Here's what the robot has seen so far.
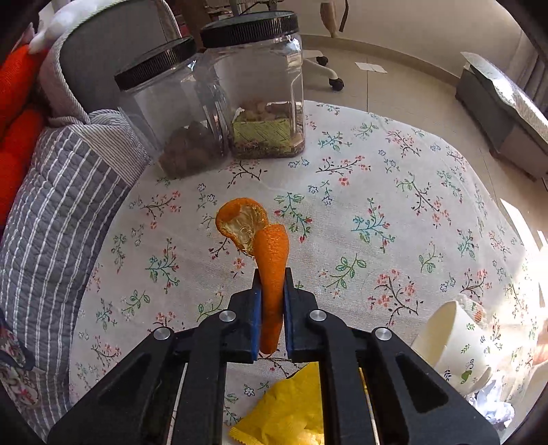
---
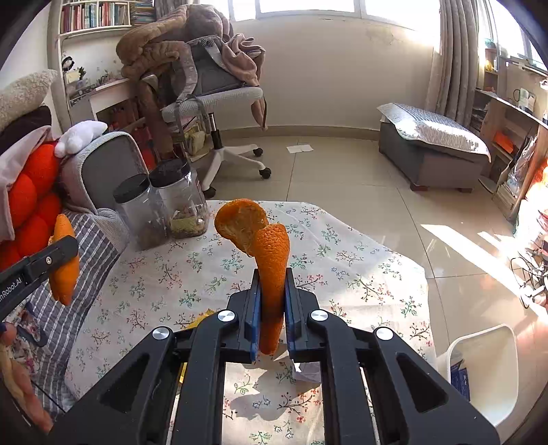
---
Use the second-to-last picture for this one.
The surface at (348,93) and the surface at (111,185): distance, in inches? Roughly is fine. Roughly 35 inches.
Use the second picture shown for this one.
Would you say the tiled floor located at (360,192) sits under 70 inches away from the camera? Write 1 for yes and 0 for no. 1
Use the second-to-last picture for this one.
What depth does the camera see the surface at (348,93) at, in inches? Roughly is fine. 29 inches, roughly.
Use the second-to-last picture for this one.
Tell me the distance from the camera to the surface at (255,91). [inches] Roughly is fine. The surface at (255,91) sits about 7 inches away.
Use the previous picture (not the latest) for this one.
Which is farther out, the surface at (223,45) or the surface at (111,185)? The surface at (111,185) sits farther back.
